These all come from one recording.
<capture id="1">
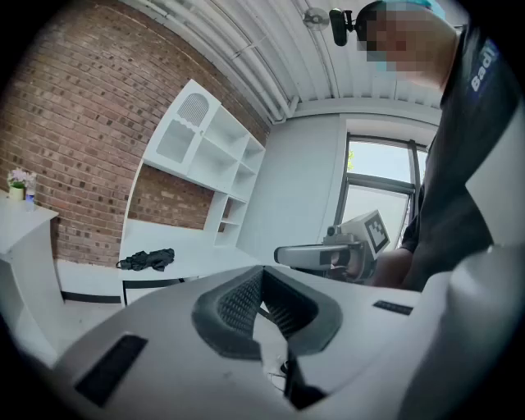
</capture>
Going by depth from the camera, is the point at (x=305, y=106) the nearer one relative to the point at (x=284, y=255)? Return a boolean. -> False
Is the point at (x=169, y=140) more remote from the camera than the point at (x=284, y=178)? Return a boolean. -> False
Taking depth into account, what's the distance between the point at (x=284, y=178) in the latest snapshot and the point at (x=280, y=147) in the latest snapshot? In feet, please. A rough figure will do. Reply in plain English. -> Looks like 2 ft.
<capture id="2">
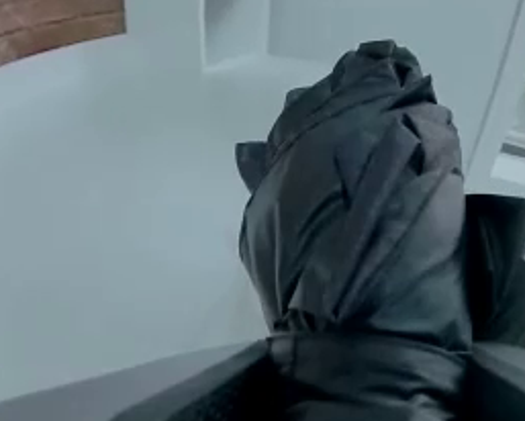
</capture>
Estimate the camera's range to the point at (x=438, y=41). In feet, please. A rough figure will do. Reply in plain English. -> Its depth is about 3 ft.
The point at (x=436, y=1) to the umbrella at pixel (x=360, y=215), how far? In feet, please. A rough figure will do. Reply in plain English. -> About 4 ft, straight-line.
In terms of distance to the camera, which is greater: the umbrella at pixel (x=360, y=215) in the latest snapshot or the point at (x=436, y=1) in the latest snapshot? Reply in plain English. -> The point at (x=436, y=1) in the latest snapshot, it's more distant.
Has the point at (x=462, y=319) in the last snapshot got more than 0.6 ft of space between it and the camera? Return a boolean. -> False
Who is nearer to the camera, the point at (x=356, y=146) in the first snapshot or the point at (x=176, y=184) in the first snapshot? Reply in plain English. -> The point at (x=176, y=184) in the first snapshot is closest.
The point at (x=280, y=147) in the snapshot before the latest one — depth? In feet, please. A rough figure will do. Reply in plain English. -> It's about 6 ft away.
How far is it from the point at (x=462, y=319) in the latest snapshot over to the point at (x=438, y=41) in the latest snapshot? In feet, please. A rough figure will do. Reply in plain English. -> Estimated: 4 ft.
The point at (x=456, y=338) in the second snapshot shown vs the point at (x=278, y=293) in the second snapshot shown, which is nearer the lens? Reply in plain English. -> The point at (x=456, y=338) in the second snapshot shown is closest.
